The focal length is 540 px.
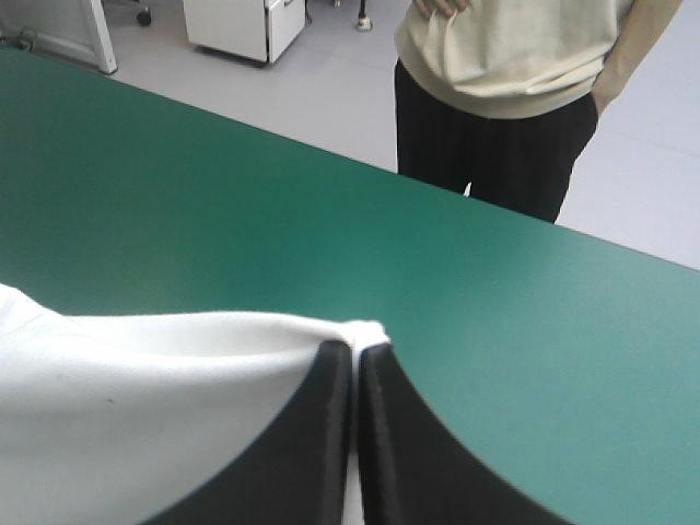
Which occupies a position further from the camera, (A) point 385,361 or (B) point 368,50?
(B) point 368,50

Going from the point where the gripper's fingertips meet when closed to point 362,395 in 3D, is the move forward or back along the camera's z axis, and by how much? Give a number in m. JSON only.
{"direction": "back", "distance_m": 0.024}

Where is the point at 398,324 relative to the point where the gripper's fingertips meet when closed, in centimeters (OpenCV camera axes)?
(5.6, 6.7, 49.4)

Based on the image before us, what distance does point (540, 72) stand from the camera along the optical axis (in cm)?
79.9

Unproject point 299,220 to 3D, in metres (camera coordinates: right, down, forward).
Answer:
(-0.066, -0.022, 0.719)

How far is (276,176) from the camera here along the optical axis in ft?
2.54

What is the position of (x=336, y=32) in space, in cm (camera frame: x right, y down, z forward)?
(-6.0, -98.8, 261.5)

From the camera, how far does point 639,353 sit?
614 mm

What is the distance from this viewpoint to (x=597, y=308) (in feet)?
2.15

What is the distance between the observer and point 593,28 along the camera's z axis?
0.76 m

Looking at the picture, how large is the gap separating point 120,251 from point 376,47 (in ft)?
7.00

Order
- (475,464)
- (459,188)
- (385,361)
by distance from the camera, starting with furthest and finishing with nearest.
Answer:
(459,188) > (385,361) > (475,464)

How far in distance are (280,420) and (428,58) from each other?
844 mm

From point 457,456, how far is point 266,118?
2.08 metres

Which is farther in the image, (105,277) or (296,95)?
(296,95)

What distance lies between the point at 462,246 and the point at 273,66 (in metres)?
1.86

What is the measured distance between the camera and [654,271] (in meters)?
0.70

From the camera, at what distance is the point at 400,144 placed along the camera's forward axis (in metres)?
1.05

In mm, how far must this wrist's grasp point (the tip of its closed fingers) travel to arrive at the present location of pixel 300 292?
519

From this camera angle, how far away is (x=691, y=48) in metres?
2.65

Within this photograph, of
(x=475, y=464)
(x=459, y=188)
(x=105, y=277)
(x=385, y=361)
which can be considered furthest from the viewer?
(x=459, y=188)

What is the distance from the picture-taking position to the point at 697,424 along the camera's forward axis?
559mm

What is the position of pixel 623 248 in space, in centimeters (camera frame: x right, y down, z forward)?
(36.7, 1.6, 72.7)

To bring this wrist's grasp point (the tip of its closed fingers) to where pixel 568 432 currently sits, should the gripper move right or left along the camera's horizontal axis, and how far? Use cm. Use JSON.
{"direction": "right", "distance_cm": 21.7}

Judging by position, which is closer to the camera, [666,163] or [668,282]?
[668,282]

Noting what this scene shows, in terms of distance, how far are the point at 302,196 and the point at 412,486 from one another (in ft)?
2.28

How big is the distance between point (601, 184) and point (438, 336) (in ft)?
4.94
